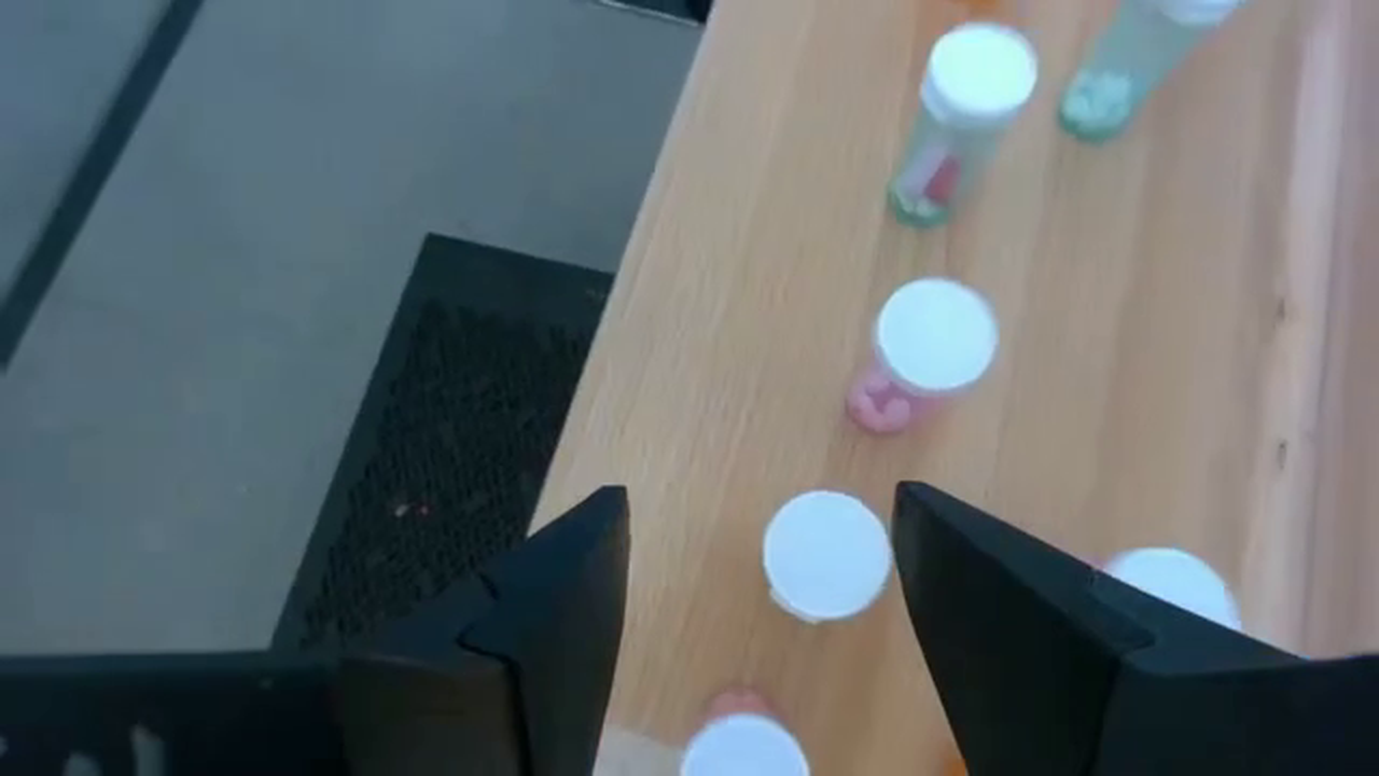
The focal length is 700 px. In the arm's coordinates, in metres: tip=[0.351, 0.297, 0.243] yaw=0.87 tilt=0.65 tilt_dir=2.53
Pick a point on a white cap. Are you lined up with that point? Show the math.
White cap: at (983, 63)
Going straight down, the gripper lands at: (758, 540)
Offset right in the image ≈ 0.059 m
Offset up in the image ≈ 0.115 m
Image right, in the arm's axes = (cos(yaw), sin(yaw)) = (cos(0.87), sin(0.87)) = (0.645, 0.764)
Image up, in the arm's axes = (-sin(yaw), cos(yaw)) = (-0.764, 0.645)
Move = offset right × image right + offset up × image up = 0.059 × (0.645, 0.764) + 0.115 × (-0.764, 0.645) = (-0.050, 0.119) m
Goal = tip + move = (0.351, 0.297) + (-0.050, 0.119) = (0.301, 0.416) m
Length of the move = √((-0.050)² + 0.119²) = 0.129 m
Lined up (within 0.02 m)? 0.129 ≥ 0.02, so no
